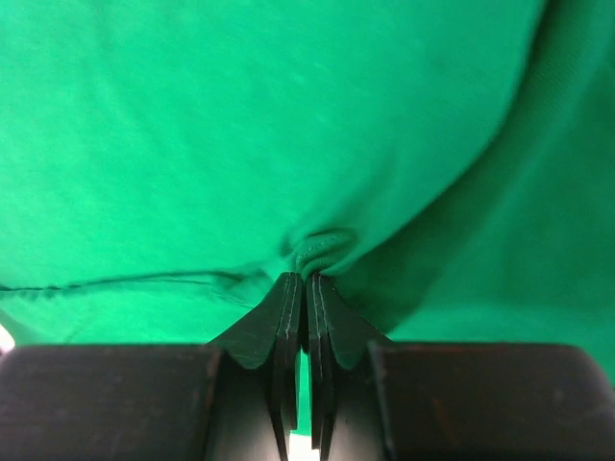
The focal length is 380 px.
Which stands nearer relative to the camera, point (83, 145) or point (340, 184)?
point (340, 184)

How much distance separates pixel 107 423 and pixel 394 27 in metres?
0.120

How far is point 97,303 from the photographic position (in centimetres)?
27.6

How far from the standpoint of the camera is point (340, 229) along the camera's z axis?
15.6 cm

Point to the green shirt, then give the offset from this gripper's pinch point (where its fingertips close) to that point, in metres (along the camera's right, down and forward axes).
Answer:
[322,252], offset (0.010, -0.009, 0.008)

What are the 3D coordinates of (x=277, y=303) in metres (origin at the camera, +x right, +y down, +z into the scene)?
(-0.008, 0.020, 0.105)

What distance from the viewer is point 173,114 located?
0.536 ft

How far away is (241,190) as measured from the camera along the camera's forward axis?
16.9 centimetres

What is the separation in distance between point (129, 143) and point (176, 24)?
67mm

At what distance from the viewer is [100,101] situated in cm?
17.9

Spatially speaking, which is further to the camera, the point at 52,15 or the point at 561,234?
the point at 52,15

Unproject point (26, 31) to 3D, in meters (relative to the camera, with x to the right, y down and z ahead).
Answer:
(-0.134, -0.095, 0.179)

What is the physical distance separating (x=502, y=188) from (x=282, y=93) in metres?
0.082

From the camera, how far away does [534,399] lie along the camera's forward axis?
29 mm

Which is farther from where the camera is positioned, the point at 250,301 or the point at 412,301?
the point at 250,301

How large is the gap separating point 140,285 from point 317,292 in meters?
0.165

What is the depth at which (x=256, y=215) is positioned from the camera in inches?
6.80

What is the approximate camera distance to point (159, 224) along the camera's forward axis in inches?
8.00
